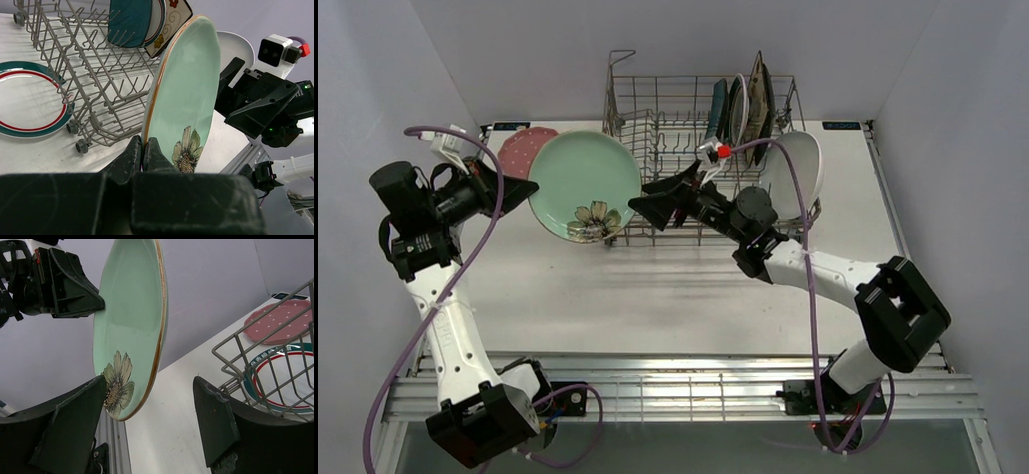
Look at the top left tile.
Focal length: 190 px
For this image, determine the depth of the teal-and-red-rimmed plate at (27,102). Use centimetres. 43.9 cm.
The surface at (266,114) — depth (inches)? 10.8 in.
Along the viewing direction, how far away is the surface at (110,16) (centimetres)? 63.4 cm.
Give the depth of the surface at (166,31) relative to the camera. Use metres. 0.629 m.
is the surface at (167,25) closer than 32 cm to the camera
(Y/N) N.
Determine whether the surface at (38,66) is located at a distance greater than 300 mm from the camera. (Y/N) Y.
